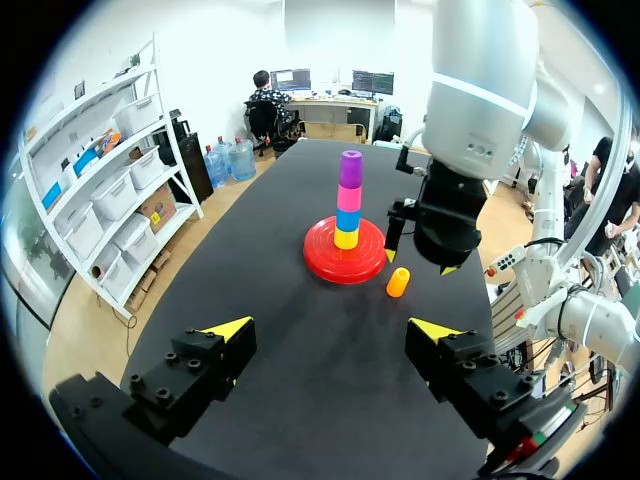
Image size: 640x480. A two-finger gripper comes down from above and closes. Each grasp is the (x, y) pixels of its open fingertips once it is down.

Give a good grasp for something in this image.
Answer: [[384, 279], [409, 290]]

